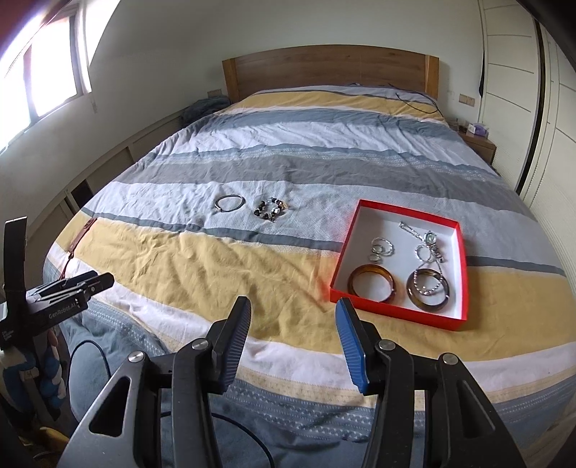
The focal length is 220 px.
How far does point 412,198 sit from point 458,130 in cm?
152.7

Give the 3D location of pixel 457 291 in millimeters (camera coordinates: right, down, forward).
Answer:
(258, 72, 273)

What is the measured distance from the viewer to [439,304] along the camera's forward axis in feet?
0.866

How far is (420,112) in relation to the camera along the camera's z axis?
105.6 cm

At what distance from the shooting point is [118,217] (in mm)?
525

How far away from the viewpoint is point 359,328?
3.55 inches

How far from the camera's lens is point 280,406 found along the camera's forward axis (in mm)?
207

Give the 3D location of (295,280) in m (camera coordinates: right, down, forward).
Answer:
(0.003, 0.054, 0.335)

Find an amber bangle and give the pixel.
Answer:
(373, 284)

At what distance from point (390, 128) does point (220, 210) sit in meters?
0.835

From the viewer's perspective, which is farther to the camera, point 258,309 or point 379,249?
point 379,249

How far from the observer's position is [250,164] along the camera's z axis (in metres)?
0.631

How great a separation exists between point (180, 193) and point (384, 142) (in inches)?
27.89

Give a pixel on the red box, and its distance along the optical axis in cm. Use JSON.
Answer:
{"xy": [398, 311], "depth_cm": 25.5}

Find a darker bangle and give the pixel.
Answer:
[428,288]

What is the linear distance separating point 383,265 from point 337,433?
10.16 inches

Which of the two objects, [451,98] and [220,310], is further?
[451,98]

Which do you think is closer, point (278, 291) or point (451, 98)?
point (278, 291)

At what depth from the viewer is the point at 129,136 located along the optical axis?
1.220 meters

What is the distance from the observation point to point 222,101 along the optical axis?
1664 millimetres
